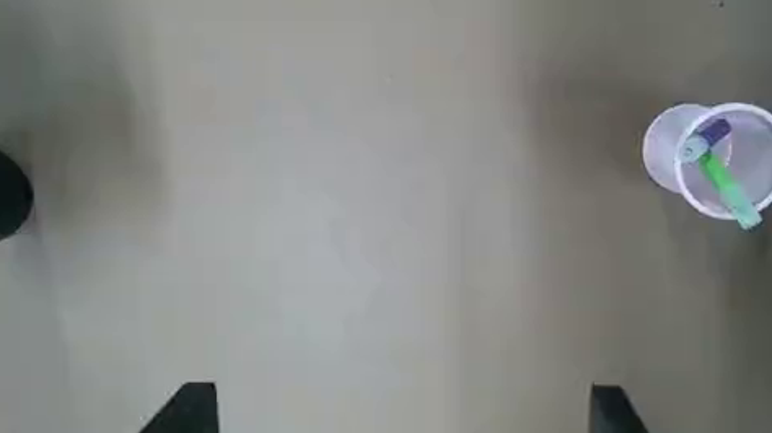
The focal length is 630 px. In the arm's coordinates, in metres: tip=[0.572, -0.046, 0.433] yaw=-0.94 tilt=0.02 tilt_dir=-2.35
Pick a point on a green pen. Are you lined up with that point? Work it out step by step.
Green pen: at (730, 189)
Where the gripper would land: (438, 174)
Error right in the picture ≈ 0.229 m
Error up in the picture ≈ 0.000 m
Picture right, in the arm's axes = (cos(yaw), sin(yaw)) = (cos(-0.94), sin(-0.94)) = (0.590, -0.808)
Picture up, in the arm's axes = (-sin(yaw), cos(yaw)) = (0.808, 0.590)
Move = error right × picture right + error up × picture up = 0.229 × (0.590, -0.808) + 0.000 × (0.808, 0.590) = (0.135, -0.185) m
Target = tip + move = (0.572, -0.046) + (0.135, -0.185) = (0.707, -0.231) m
Length of the move = √(0.135² + (-0.185)²) = 0.229 m
Lined up (within 0.02 m)? 0.229 ≥ 0.02, so no
